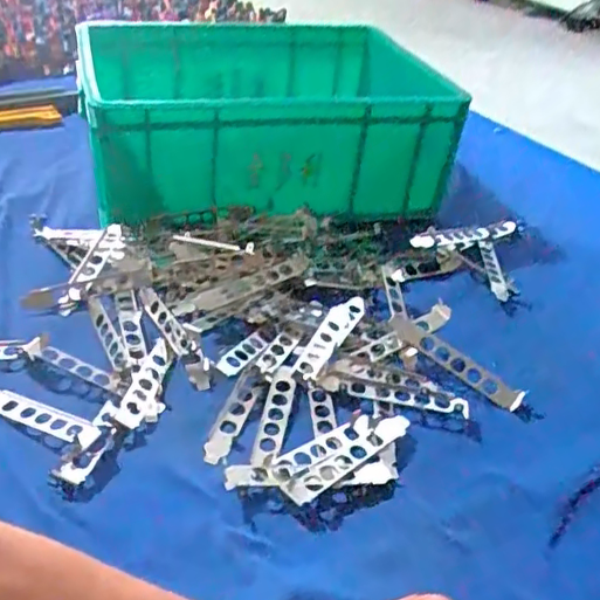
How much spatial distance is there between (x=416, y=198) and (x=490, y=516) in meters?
0.420

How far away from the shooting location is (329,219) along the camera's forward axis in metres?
0.740

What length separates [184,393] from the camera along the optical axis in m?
0.516

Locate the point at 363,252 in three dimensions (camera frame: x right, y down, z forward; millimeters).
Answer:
(65, -49, 696)

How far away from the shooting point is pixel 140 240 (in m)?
0.661

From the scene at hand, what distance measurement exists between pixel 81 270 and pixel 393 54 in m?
0.583

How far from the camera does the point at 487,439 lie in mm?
504

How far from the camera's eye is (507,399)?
0.545m

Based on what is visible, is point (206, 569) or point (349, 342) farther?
point (349, 342)

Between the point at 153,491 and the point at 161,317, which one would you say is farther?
the point at 161,317

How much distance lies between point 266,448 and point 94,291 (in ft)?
0.798

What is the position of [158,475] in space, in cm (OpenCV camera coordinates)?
(-9.7, 12.0, 44.0)

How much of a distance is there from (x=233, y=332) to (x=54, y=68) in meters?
0.776

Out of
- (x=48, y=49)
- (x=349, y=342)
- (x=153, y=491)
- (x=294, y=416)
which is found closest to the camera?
(x=153, y=491)

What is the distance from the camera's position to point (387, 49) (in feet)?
3.159

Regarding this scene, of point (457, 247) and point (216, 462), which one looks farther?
point (457, 247)

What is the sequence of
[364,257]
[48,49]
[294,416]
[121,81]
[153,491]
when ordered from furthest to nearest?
[48,49], [121,81], [364,257], [294,416], [153,491]

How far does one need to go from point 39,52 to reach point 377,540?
1.040 m

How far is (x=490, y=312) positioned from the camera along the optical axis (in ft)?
2.123

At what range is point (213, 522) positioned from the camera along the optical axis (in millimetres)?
415

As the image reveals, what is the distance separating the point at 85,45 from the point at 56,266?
0.337 m

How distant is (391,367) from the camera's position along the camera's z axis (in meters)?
0.551

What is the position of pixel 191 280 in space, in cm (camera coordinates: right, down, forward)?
(-10.4, -1.9, 62.6)
